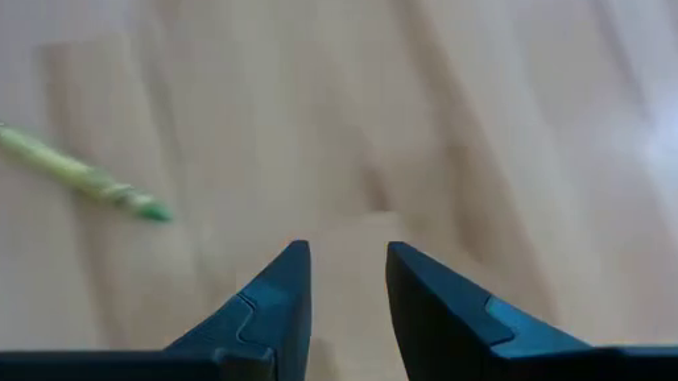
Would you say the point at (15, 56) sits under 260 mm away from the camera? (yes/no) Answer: yes
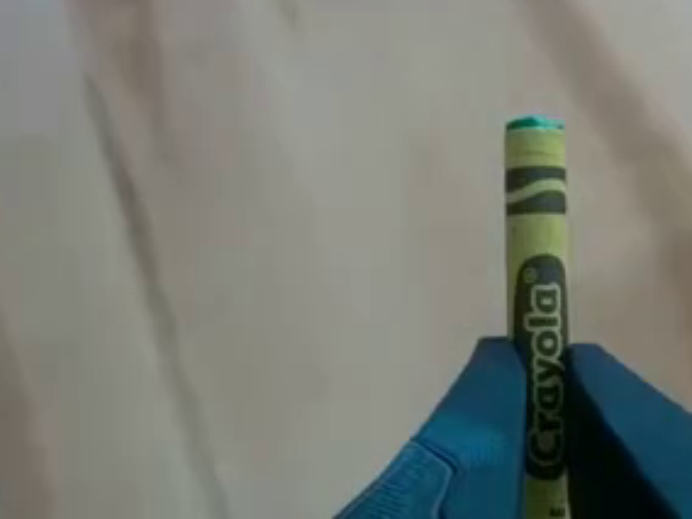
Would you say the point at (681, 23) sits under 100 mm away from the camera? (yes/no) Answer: no
